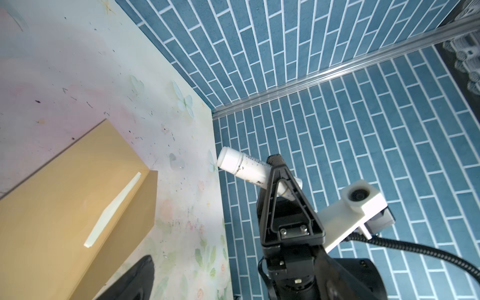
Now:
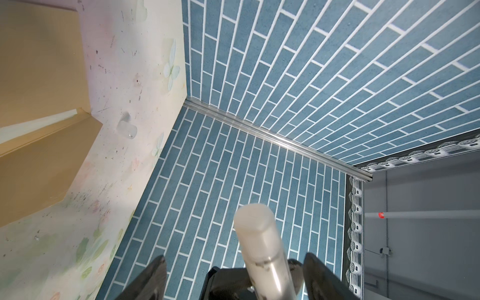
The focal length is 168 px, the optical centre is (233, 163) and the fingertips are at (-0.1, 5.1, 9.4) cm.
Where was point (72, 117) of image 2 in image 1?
[140, 178]
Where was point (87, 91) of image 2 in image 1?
[139, 157]
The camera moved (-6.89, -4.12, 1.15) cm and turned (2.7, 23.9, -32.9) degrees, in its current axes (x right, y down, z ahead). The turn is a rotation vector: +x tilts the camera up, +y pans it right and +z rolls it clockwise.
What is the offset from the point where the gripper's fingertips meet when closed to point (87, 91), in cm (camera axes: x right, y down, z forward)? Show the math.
In image 1: (139, 157)
Lens distortion: small
With the camera's turn undone = (139, 157) rotated by (-2.7, -23.9, 32.9) degrees = (44, 69)
Shift in x = 44 - 87 = -43 px
Pixels from centre = 44 - 233 = -189 px
Depth = (focal length * move right - pixels from centre * move ahead) / shift = (168 * (-6.89) - (-189) * 1.15) / (-43) = (-1157.52 - (-217.35)) / (-43) = -940.17 / (-43) = 21.9 cm
Right of the camera ~ -19.0 cm
Down from the camera ~ -8.9 cm
From the fingertips = (right, down, depth) - fingertips = (-19.0, -8.9, 21.9) - (-0.1, 5.1, 9.4) = (-18.9, -14.0, 12.5) cm
Would the fingertips close on that exact spot? no
